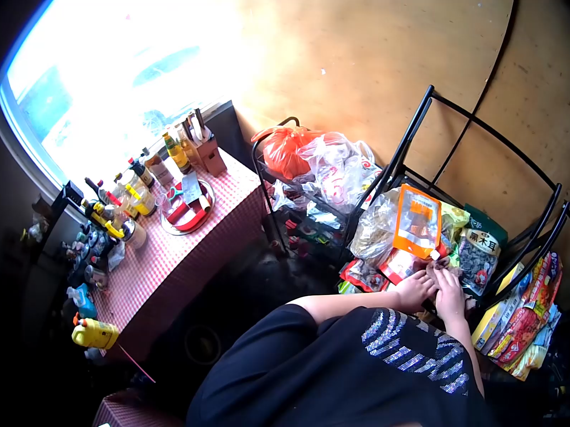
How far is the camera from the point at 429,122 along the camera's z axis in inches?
19.56

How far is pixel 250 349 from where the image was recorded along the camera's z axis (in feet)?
0.778

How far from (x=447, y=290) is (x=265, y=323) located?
439mm

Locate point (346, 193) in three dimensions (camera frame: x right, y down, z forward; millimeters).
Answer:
(191, -64, 661)

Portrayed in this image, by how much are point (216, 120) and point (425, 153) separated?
3.944 ft

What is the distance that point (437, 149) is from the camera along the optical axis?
21.25 inches

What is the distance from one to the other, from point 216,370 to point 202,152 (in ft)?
2.766

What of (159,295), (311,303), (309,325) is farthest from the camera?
(159,295)

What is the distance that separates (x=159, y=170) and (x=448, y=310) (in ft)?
3.966

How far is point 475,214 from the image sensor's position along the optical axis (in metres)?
0.479

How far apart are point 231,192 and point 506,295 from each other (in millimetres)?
1113

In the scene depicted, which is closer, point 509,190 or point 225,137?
point 509,190

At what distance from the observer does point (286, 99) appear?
879mm

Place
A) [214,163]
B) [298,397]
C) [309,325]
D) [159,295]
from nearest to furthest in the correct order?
[298,397] → [309,325] → [159,295] → [214,163]

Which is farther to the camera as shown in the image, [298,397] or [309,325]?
[309,325]

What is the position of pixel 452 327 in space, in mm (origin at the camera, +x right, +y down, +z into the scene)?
(379, 264, 341)

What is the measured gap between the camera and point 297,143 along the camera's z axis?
28.29 inches

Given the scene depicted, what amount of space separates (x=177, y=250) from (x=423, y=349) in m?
0.873

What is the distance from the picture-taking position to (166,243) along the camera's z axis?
0.837 meters

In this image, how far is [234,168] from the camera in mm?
995

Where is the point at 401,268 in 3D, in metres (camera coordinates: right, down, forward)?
(0.310, 0.149, 0.514)

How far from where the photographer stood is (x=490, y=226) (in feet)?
1.471

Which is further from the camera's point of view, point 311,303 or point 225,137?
point 225,137
